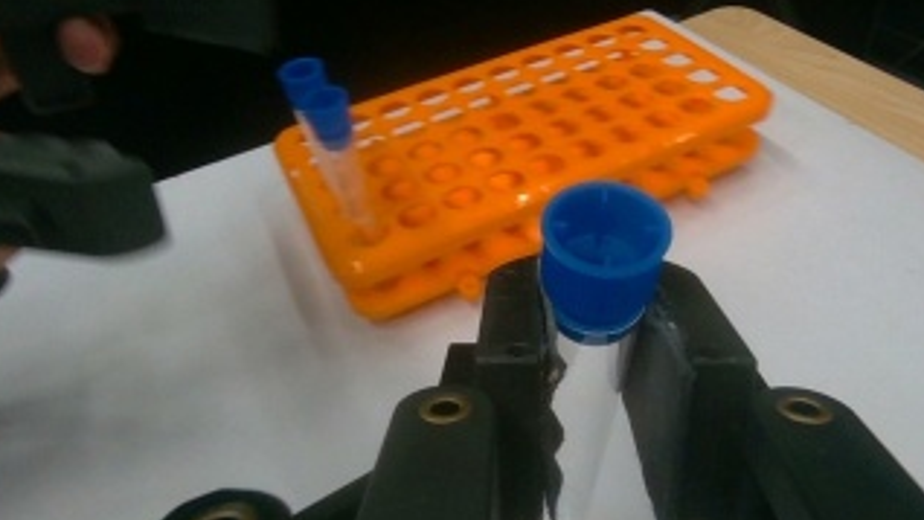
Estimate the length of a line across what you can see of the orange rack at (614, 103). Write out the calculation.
Actual size ≈ 23.8 cm
Edge pixels: (316, 235), (755, 83)
Apparent size = √((755 - 316)² + (235 - 83)²) = 465 px
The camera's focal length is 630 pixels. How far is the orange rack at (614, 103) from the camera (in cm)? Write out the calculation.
Distance = focal length · actual size / apparent size = 630 · 23.8 / 465 = 32.2 cm
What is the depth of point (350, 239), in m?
0.274
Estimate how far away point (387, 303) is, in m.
0.285
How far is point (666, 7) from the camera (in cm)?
141.0
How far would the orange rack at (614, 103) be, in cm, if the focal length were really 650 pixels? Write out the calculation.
Distance = focal length · actual size / apparent size = 650 · 23.8 / 465 = 33.3 cm
